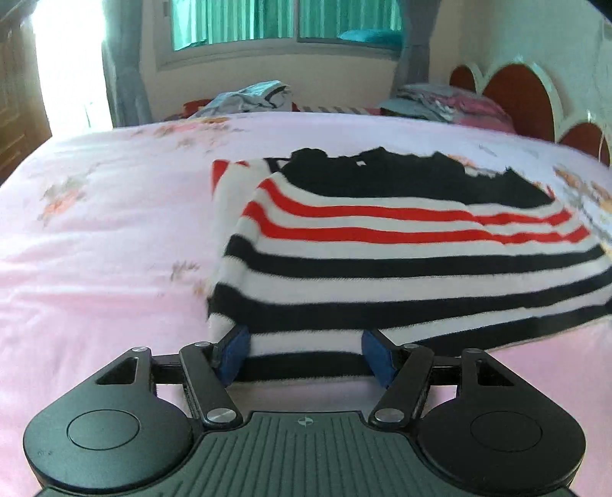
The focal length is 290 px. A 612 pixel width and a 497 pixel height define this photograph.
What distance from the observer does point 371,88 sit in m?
1.635

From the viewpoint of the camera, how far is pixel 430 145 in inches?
16.87

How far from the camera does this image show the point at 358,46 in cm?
146.2

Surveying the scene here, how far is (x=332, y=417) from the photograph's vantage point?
0.063 m

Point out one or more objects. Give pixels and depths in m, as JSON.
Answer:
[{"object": "small striped sweater", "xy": [382, 263], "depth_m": 0.200}, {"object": "pink floral bedspread", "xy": [95, 229], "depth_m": 0.227}]

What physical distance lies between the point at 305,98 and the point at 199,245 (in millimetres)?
1758

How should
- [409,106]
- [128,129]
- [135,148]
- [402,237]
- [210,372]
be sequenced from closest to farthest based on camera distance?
[210,372]
[402,237]
[135,148]
[128,129]
[409,106]

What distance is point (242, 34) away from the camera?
4.548 ft

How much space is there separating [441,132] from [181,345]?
577mm

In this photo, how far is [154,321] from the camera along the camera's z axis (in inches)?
6.39

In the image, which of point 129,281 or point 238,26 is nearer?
point 129,281

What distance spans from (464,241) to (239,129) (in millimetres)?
382

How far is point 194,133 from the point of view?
1.342ft

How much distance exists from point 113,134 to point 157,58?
56.14 inches

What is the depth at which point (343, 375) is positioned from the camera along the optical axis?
0.468 feet

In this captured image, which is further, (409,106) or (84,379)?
(409,106)

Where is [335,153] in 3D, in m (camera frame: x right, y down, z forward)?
(0.038, -0.151, 0.362)

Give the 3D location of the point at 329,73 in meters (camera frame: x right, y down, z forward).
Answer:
(0.142, -1.237, 1.538)
